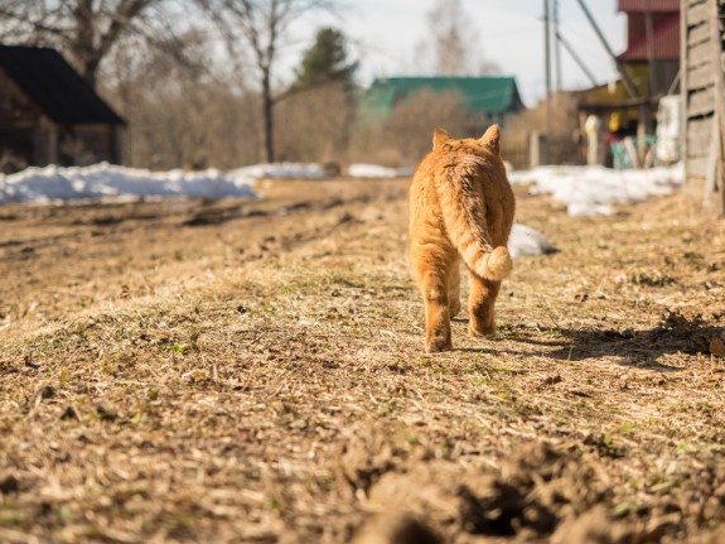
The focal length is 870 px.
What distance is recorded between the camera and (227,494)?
259 cm

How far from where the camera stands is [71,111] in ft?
104

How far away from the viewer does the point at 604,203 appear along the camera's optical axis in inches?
579

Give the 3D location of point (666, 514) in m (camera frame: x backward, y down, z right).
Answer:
(-2.65, 0.74, 0.93)

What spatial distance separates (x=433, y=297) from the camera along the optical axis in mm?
4515

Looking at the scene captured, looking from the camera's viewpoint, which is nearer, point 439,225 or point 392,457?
point 392,457

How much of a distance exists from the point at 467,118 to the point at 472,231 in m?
42.2

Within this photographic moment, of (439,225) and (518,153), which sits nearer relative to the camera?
(439,225)

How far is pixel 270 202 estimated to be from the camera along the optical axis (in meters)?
19.3

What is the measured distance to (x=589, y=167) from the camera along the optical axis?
2731cm

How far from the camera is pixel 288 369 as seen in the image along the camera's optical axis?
424 cm

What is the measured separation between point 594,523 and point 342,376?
2.04m

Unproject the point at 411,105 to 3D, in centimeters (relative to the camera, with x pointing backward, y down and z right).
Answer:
(-4318, -826, 244)

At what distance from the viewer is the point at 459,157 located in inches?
193

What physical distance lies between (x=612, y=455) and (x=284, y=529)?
1.43 metres

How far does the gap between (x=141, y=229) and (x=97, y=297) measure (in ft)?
21.5

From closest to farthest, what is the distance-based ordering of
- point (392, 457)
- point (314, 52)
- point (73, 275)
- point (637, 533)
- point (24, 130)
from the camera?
1. point (637, 533)
2. point (392, 457)
3. point (73, 275)
4. point (24, 130)
5. point (314, 52)

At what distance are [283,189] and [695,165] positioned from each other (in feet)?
44.9

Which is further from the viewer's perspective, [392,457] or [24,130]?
[24,130]

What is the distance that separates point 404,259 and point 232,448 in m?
5.61

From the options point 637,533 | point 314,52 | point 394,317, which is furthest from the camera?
point 314,52

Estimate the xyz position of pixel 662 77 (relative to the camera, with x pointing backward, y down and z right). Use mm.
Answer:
(-35567, -7942, 12274)

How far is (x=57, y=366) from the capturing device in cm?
449
